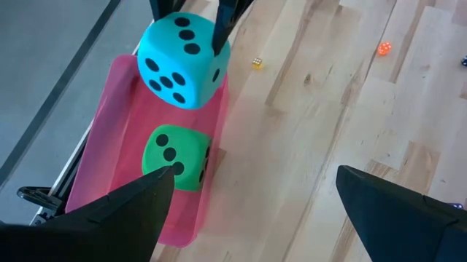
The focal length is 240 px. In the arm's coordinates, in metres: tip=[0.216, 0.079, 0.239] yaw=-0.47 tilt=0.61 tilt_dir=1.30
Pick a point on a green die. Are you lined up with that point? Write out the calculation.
Green die: at (176, 156)
Where the gripper would land if it went straight down: (266, 187)
Offset right in the picture ≈ -0.110 m
Offset up in the picture ≈ 0.037 m
Picture right, in the arm's axes = (cos(yaw), sin(yaw)) = (cos(-0.47), sin(-0.47)) = (0.892, -0.453)
Picture up, in the arm's axes = (-sin(yaw), cos(yaw)) = (0.453, 0.892)
Move = offset right × picture right + offset up × picture up = -0.110 × (0.892, -0.453) + 0.037 × (0.453, 0.892) = (-0.081, 0.083) m
Target = tip + move = (0.216, 0.079) + (-0.081, 0.083) = (0.135, 0.162) m
Length of the move = √((-0.081)² + 0.083²) = 0.116 m
Lined up (within 0.02 m)? 0.116 ≥ 0.02, so no
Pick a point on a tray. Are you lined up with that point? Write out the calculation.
Tray: at (110, 138)
Where the gripper would land if it went straight down: (266, 187)
Offset right in the picture ≈ -0.252 m
Offset up in the picture ≈ 0.078 m
Picture right, in the arm's axes = (cos(yaw), sin(yaw)) = (cos(-0.47), sin(-0.47)) = (0.892, -0.453)
Picture up, in the arm's axes = (-sin(yaw), cos(yaw)) = (0.453, 0.892)
Move = offset right × picture right + offset up × picture up = -0.252 × (0.892, -0.453) + 0.078 × (0.453, 0.892) = (-0.189, 0.184) m
Target = tip + move = (0.216, 0.079) + (-0.189, 0.184) = (0.027, 0.263) m
Length of the move = √((-0.189)² + 0.184²) = 0.264 m
Lined up (within 0.02 m)? 0.264 ≥ 0.02, so no
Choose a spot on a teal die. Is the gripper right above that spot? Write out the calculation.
Teal die: at (183, 60)
Where the gripper would land if it went straight down: (266, 187)
Offset right in the picture ≈ -0.073 m
Offset up in the picture ≈ 0.117 m
Picture right, in the arm's axes = (cos(yaw), sin(yaw)) = (cos(-0.47), sin(-0.47)) = (0.892, -0.453)
Picture up, in the arm's axes = (-sin(yaw), cos(yaw)) = (0.453, 0.892)
Move = offset right × picture right + offset up × picture up = -0.073 × (0.892, -0.453) + 0.117 × (0.453, 0.892) = (-0.012, 0.137) m
Target = tip + move = (0.216, 0.079) + (-0.012, 0.137) = (0.204, 0.216) m
Length of the move = √((-0.012)² + 0.137²) = 0.138 m
Lined up (within 0.02 m)? 0.138 ≥ 0.02, so no
